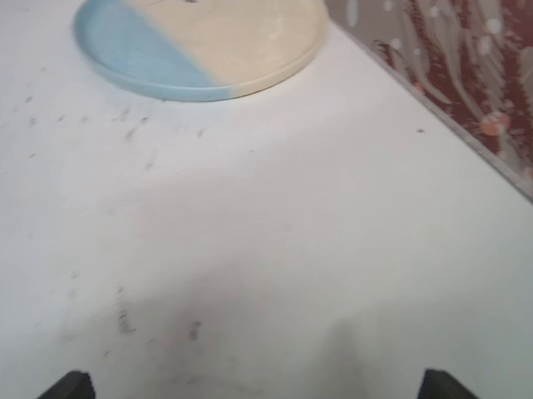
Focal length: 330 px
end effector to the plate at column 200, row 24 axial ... 265 mm
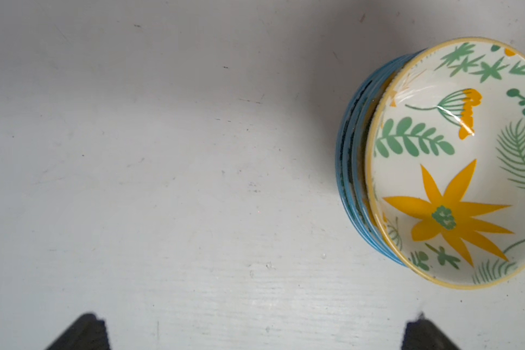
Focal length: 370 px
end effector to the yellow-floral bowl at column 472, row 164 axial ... 136 mm
